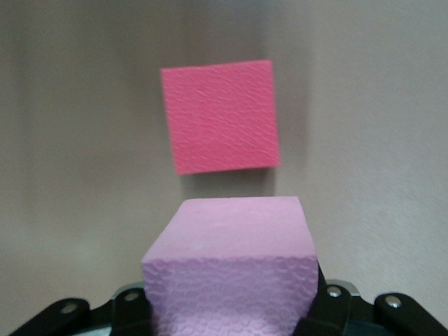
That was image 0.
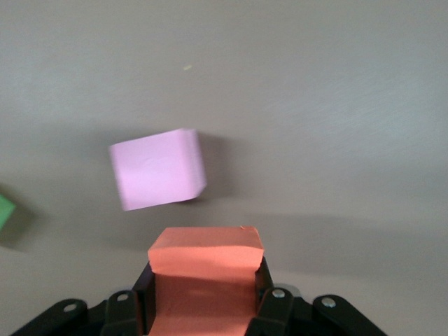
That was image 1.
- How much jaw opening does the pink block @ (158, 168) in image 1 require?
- around 0.059 m
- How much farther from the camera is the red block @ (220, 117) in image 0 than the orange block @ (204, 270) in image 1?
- 0.047 m
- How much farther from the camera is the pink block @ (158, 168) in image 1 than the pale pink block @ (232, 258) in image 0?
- 0.119 m
